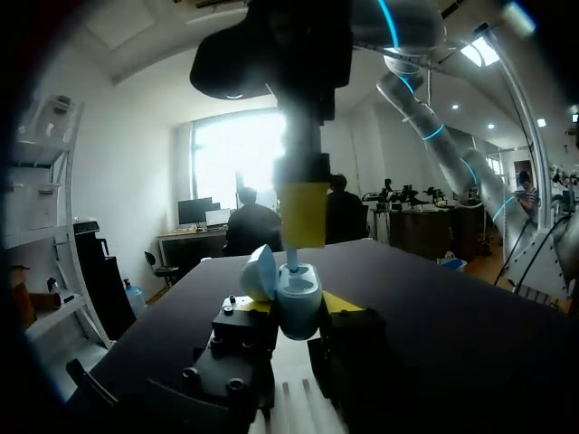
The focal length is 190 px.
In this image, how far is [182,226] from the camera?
252.1cm

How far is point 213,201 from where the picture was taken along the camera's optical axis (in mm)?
2732

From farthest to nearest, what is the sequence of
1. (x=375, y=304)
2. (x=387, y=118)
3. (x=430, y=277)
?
(x=387, y=118) > (x=430, y=277) > (x=375, y=304)

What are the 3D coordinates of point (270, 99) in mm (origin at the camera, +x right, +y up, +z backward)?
(-416, 1815, -2386)

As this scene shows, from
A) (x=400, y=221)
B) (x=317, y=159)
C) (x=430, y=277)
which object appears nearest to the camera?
(x=317, y=159)

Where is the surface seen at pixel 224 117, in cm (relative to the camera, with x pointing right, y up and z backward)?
(-118.7, 168.9, -259.1)

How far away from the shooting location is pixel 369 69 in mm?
1750

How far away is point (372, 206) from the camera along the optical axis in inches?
102.66

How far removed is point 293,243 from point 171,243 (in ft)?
8.974

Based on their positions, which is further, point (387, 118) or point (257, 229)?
point (387, 118)

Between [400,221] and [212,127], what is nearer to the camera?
[400,221]

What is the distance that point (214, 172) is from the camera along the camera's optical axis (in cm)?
269.6

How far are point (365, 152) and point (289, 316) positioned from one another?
125.57 inches

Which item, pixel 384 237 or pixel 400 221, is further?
pixel 384 237

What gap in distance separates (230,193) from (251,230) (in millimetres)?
1450

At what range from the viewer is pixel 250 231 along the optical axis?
5.062 feet

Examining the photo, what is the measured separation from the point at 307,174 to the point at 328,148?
307.2 centimetres

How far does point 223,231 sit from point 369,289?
180.3 cm

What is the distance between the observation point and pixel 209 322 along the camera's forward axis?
0.852 feet

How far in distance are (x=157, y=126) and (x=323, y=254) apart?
2.940 meters

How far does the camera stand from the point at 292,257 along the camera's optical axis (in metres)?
0.108

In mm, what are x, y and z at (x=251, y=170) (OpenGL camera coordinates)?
(-705, 763, -2729)

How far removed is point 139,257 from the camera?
5.213 feet
